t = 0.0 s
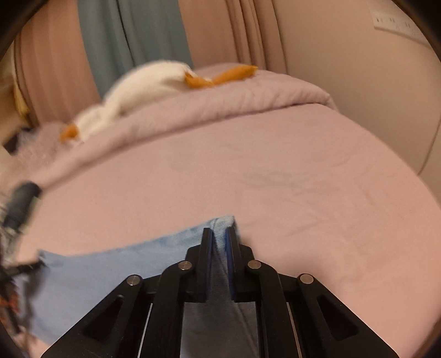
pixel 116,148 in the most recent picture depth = 429 millimetres
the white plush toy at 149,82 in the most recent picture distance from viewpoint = 487 millimetres
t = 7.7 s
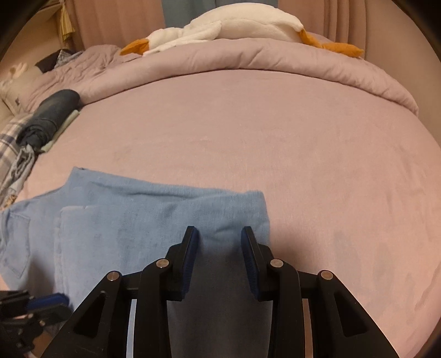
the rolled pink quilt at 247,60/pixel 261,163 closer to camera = Pixel 261,163
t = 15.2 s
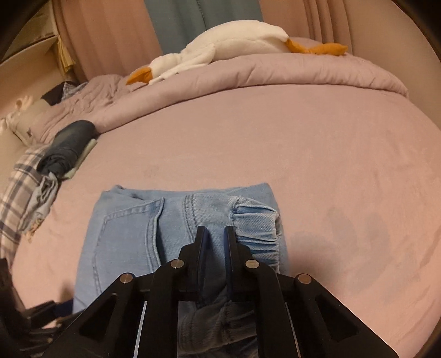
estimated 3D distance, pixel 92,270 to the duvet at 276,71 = 546 millimetres
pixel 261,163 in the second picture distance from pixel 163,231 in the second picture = 127 millimetres
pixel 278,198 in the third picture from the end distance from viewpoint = 236 millimetres
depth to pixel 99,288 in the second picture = 55 millimetres
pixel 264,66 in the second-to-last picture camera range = 314 millimetres
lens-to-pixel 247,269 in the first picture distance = 77 millimetres
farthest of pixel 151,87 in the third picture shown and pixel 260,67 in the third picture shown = Pixel 151,87 in the third picture shown
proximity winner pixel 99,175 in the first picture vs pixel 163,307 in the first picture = Pixel 163,307 in the first picture
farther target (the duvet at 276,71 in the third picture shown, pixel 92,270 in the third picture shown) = The duvet at 276,71 in the third picture shown
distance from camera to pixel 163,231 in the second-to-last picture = 147 millimetres
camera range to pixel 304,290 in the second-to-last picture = 65 millimetres
